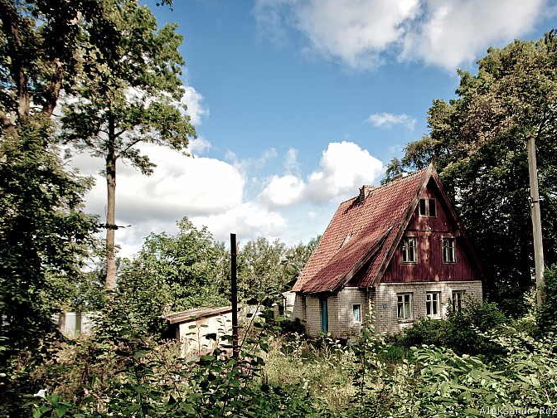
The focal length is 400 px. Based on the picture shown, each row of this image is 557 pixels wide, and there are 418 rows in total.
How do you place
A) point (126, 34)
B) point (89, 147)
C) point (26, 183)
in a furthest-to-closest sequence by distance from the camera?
1. point (89, 147)
2. point (126, 34)
3. point (26, 183)

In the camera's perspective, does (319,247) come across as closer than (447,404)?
No

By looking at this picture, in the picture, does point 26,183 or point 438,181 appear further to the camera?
point 438,181

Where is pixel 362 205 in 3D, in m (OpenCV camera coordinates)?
(5.23, -0.22, 25.01)

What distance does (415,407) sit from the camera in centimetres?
361

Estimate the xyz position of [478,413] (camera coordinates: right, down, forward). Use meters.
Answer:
(1.40, 1.43, 2.79)

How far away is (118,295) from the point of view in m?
6.45

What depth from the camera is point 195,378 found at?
3.12 metres

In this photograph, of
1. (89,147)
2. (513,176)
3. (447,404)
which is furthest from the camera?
(513,176)

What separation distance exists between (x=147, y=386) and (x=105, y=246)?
392 inches

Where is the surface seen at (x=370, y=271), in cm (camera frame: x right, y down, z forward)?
(452, 307, 1964)

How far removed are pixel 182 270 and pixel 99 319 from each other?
10.5 metres

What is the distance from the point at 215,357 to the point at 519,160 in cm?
2387

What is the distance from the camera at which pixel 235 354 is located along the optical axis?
3593 mm

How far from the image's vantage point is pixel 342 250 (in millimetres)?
22812

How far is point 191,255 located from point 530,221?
62.3 feet

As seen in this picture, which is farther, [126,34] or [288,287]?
[126,34]

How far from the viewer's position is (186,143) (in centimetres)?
2088

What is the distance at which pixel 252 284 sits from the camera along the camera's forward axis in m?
3.80

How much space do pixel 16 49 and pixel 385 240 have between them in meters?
16.8

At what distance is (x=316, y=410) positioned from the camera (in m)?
3.85

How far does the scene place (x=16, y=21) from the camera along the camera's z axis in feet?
22.9

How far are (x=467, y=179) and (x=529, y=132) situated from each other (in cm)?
450
